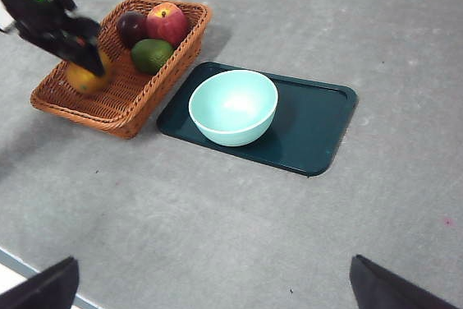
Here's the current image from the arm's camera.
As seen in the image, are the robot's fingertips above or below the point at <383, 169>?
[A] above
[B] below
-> B
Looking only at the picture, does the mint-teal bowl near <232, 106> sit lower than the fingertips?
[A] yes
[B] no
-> B
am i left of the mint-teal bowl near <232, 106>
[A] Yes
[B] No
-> A
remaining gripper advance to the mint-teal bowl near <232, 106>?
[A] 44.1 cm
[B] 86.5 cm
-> A
